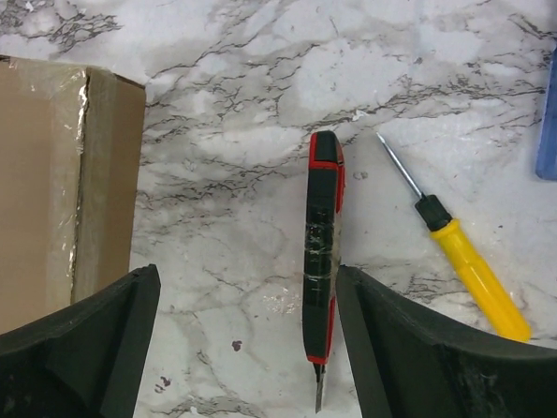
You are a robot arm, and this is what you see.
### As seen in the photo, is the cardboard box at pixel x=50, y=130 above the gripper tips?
Yes.

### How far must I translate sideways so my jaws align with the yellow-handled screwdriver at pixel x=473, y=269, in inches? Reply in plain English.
I need to move sideways to line up with the yellow-handled screwdriver at pixel x=473, y=269, and the move is 5.0 in to the right.

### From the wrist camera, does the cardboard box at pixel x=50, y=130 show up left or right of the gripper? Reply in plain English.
In this image, the cardboard box at pixel x=50, y=130 sits on the gripper's left.

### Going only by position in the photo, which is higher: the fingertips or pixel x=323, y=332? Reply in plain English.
The fingertips are higher in the photo.

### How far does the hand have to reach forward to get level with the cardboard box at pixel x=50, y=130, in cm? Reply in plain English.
The axial distance from the jaws to the cardboard box at pixel x=50, y=130 is 11.6 cm.

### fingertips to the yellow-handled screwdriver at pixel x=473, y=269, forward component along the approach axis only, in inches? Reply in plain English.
Counting only the direction the gripper points, the yellow-handled screwdriver at pixel x=473, y=269 is ahead of the jaw tips by 1.3 in.

